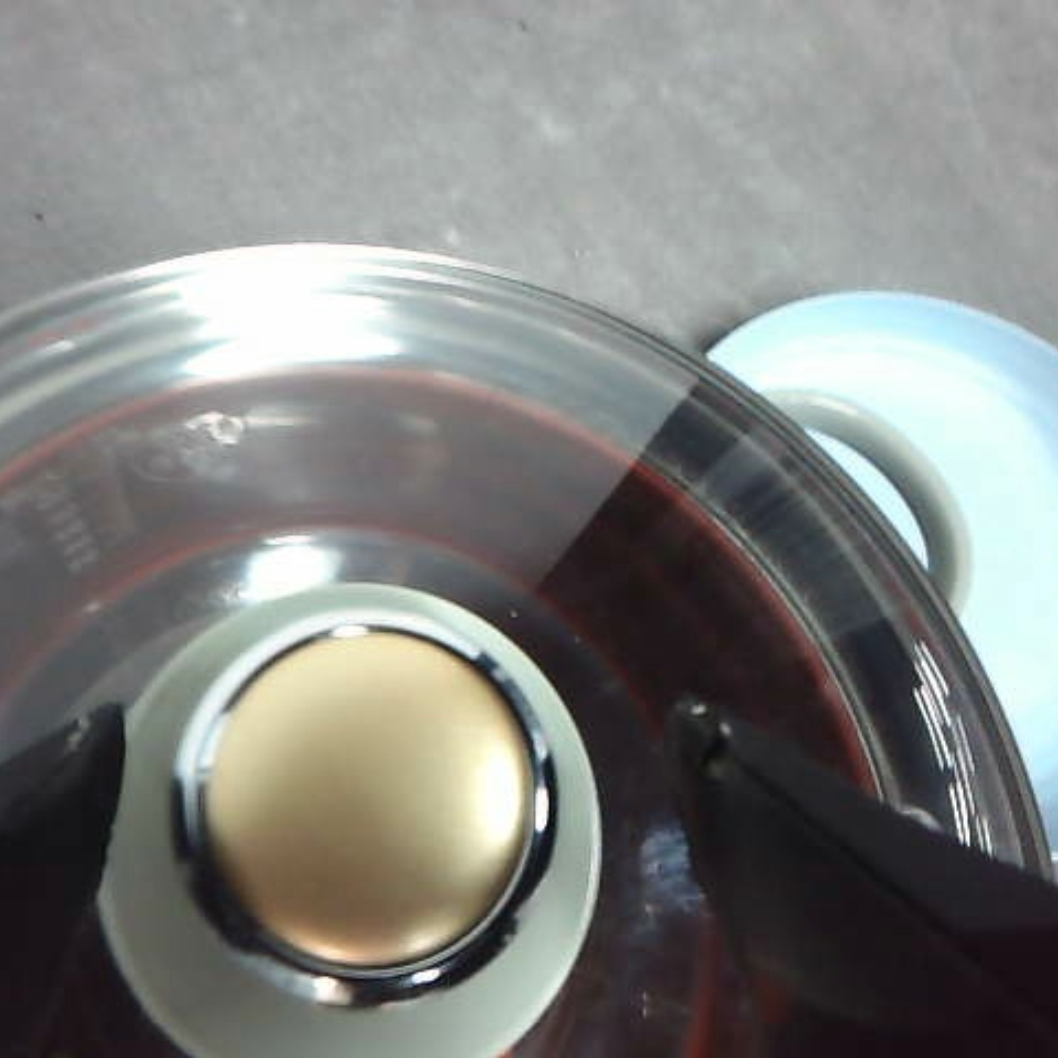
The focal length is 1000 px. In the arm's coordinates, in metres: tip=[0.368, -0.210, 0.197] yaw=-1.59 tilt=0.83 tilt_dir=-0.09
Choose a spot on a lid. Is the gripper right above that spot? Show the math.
Lid: pixel (188, 468)
Spot straight below the gripper: (397, 732)
Gap right in the picture ~ -0.041 m
Gap up in the picture ~ 0.076 m
Picture right, in the arm's axes = (cos(yaw), sin(yaw)) = (cos(-1.59), sin(-1.59)) = (-0.019, -1.000)
Picture up, in the arm's axes = (-sin(yaw), cos(yaw)) = (1.000, -0.019)
Move = gap right * picture right + gap up * picture up = -0.041 * (-0.019, -1.000) + 0.076 * (1.000, -0.019) = (0.077, 0.040) m
New position = tip + move = (0.368, -0.210) + (0.077, 0.040) = (0.445, -0.170) m
Length of the move = sqrt(0.077**2 + 0.040**2) = 0.087 m
Lined up (within 0.02 m)? 0.087 >= 0.02, so no
